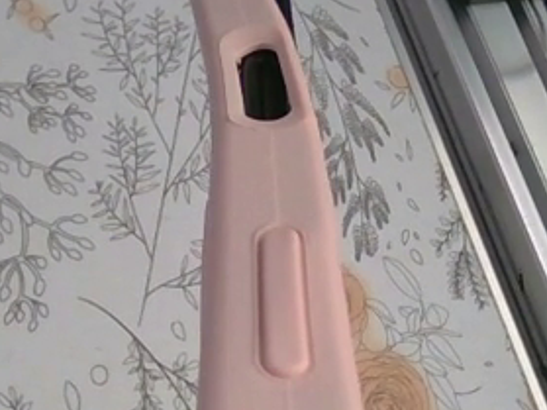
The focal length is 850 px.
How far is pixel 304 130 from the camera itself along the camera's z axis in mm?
91

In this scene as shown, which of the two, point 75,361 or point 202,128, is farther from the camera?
point 202,128

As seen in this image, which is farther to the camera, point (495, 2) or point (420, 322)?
point (495, 2)

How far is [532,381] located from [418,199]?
3.20 inches

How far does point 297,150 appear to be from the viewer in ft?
0.290

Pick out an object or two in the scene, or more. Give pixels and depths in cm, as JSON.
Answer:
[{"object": "pink phone case", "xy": [279, 307], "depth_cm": 7.2}]

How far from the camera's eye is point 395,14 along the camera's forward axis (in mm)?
368

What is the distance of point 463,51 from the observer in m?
0.368

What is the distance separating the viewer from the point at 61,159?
0.297 metres

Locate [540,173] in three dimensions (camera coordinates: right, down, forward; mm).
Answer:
(111, -13, 358)

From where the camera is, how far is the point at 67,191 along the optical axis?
11.53 inches

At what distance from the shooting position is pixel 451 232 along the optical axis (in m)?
0.336

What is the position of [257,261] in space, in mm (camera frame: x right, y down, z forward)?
(-1, 5, 76)

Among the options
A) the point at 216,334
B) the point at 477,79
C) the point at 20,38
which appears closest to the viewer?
the point at 216,334

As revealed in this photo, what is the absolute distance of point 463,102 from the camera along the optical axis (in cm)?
35.8

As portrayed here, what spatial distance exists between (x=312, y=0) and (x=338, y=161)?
74mm

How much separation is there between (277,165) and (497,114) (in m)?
0.306

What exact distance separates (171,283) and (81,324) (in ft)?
0.112
